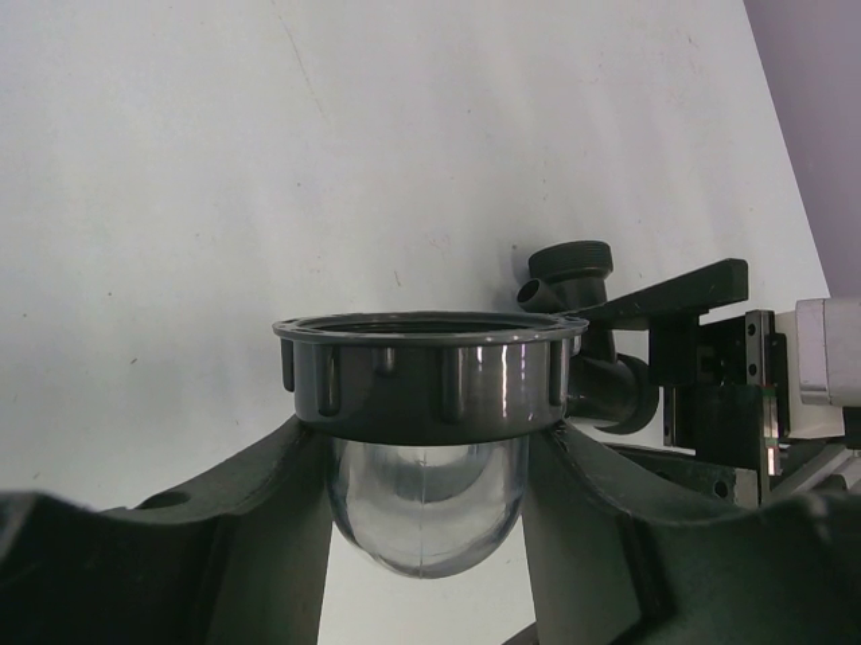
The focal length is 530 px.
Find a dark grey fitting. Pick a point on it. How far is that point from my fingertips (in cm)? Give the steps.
Where the fingertips would meet: pixel (428, 389), depth ≈ 14.9 cm
Dark grey fitting: pixel (413, 376), depth ≈ 9.6 cm
Ahead = object depth − fingertip depth = 9.6 − 14.9 = -5.3 cm
Right of the fingertips ≈ -0.2 cm
Down from the fingertips ≈ -0.9 cm
Distance = √(ahead² + right² + down²) = √((-5.3)² + (-0.2)² + (-0.9)²) = 5.4 cm
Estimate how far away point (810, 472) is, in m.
0.25
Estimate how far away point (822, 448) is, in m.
0.26
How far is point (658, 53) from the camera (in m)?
0.54
